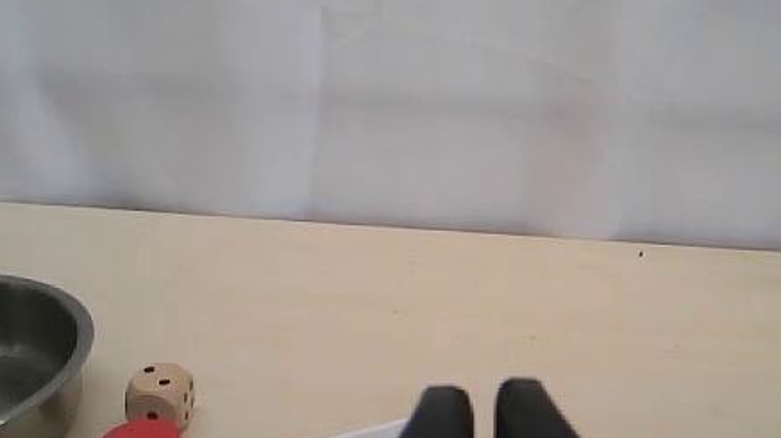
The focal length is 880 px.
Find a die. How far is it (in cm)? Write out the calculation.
Pixel: (163, 394)
Opposite edges: (128, 387), (193, 399)
Size in pixels = √((193 - 128)² + (399 - 387)²) = 66 px
Actual size ≈ 3.4 cm
Distance = focal length · actual size / size in pixels = 880 · 3.4 / 66 = 45.3 cm
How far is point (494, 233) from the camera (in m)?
0.741
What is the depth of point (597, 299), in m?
0.641
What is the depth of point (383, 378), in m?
0.533
